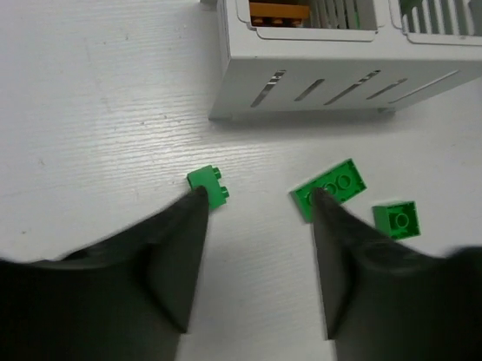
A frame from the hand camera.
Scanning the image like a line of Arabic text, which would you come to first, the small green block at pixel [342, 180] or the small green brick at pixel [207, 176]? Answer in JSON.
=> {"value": "the small green block"}
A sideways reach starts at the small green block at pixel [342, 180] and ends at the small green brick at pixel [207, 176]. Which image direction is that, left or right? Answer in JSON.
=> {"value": "left"}
